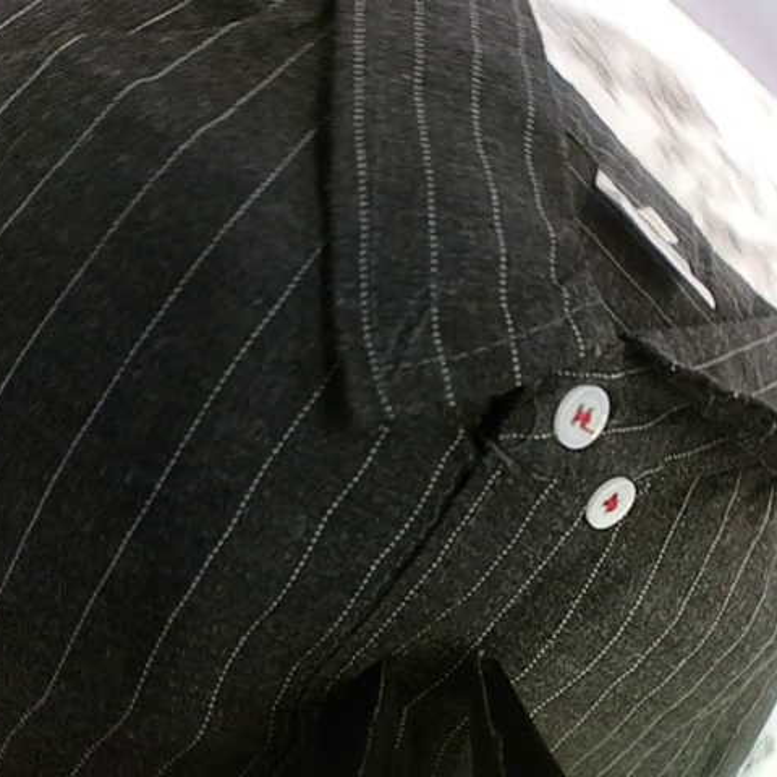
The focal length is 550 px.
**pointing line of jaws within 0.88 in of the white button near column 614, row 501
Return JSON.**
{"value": false}

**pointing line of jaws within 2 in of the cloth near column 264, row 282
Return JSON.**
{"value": false}

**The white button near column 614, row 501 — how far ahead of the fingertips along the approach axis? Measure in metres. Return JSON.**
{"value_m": 0.037}

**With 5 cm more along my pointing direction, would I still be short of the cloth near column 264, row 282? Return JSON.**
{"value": false}

